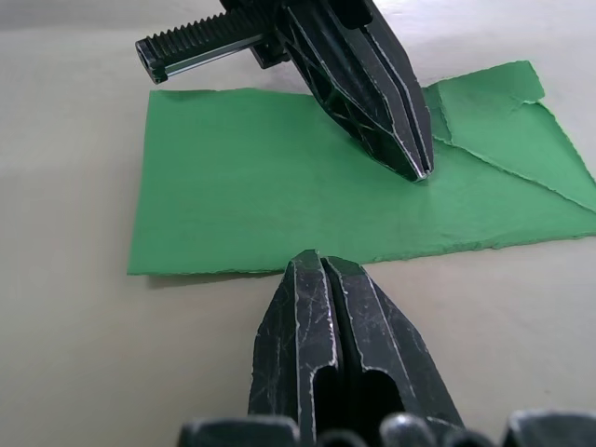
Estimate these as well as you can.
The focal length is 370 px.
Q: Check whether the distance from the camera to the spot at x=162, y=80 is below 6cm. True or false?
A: false
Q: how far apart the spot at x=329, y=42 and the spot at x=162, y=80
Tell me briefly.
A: Roughly 6cm in a straight line.
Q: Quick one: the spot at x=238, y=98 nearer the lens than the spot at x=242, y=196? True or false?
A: false
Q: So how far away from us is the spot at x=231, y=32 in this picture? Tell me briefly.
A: That's 13cm.
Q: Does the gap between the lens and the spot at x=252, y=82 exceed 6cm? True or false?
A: true
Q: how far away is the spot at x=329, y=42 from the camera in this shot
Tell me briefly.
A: The spot at x=329, y=42 sits about 12cm away.
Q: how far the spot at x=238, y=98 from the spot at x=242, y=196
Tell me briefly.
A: Approximately 5cm.
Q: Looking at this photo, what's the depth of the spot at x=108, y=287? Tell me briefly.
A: Maybe 10cm.
